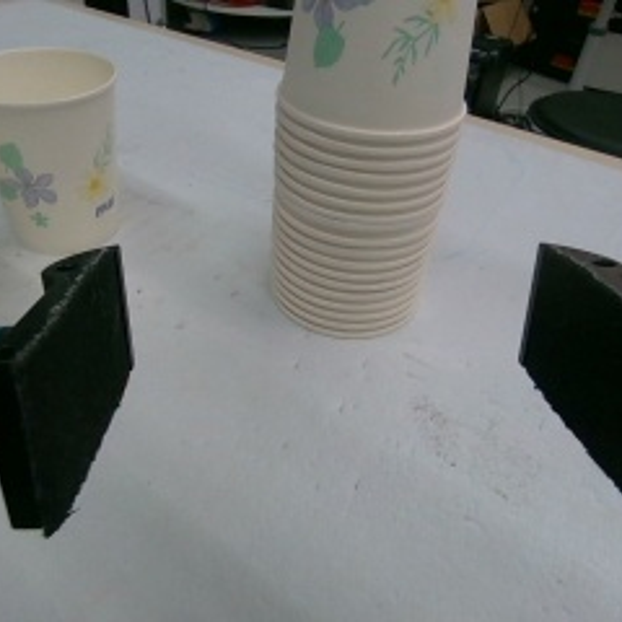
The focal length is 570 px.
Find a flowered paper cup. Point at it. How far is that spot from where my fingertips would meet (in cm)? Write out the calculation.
Where the fingertips would meet: at (326, 343), depth ≈ 11.2 cm
Flowered paper cup: at (377, 50), depth ≈ 17.5 cm
Ahead = object depth − fingertip depth = 17.5 − 11.2 = 6.3 cm
Right of the fingertips ≈ 2.1 cm
Down from the fingertips ≈ -8.7 cm
Total distance = √(ahead² + right² + down²) = √(6.3² + 2.1² + (-8.7)²) = 10.9 cm
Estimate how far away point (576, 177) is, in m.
0.380
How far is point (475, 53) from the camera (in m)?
1.638
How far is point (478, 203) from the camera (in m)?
0.347
